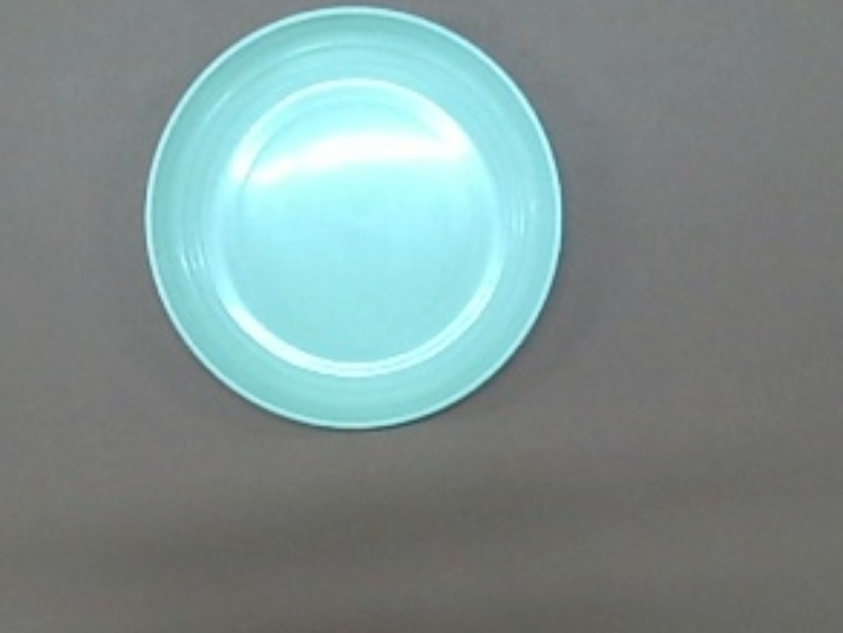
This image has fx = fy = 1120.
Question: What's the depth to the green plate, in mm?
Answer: 546

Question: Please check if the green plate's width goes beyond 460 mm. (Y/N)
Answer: N

